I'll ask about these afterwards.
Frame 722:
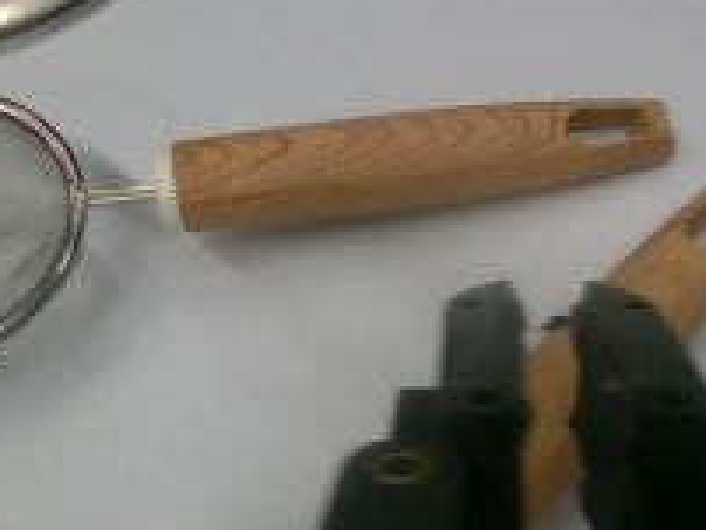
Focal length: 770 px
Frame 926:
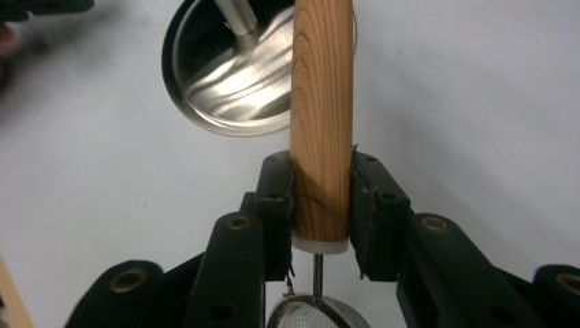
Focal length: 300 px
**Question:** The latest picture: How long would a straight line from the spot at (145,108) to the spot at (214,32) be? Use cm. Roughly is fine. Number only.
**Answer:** 8

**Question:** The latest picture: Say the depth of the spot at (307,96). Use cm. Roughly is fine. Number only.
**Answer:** 10

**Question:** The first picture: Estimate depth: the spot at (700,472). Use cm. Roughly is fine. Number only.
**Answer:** 7

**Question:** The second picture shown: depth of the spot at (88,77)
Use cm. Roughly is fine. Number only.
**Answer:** 25

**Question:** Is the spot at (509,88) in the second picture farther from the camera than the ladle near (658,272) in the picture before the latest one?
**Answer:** yep

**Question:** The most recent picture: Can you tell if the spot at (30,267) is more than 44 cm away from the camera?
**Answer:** nope

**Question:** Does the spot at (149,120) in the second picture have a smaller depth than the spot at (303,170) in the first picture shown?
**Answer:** nope

